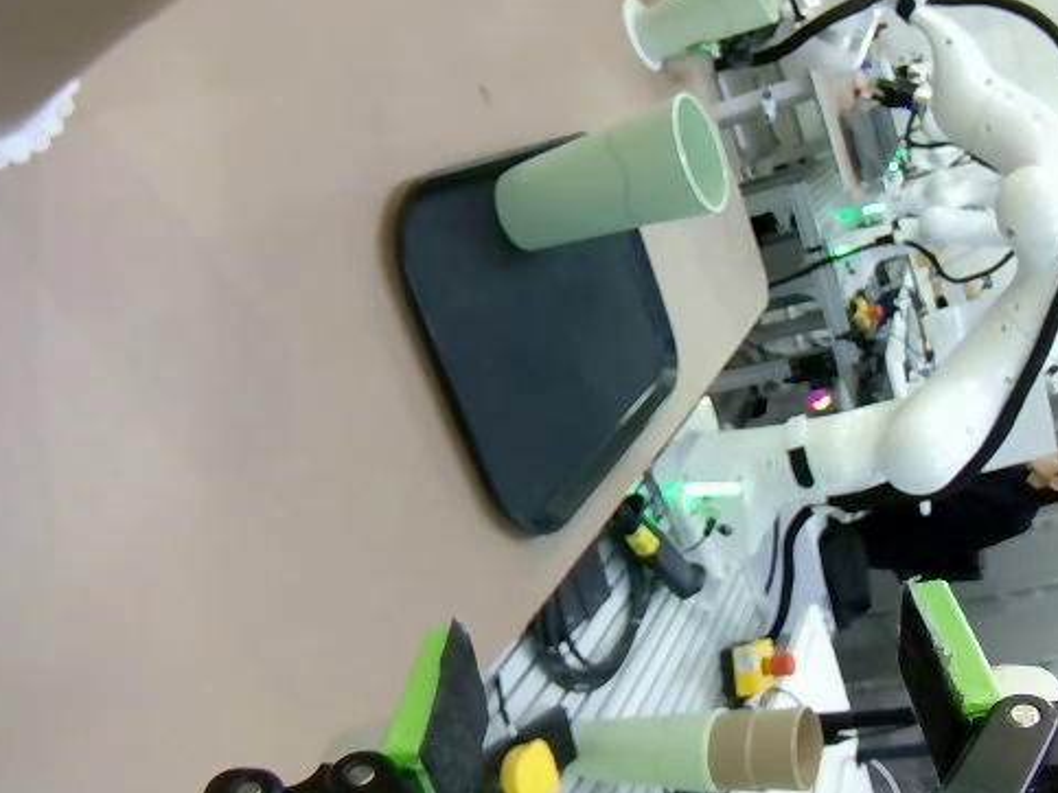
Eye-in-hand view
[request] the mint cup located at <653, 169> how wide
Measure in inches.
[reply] 2.9 in
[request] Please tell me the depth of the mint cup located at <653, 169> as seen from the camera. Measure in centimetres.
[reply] 52.5 cm
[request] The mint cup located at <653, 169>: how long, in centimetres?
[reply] 17.3 cm
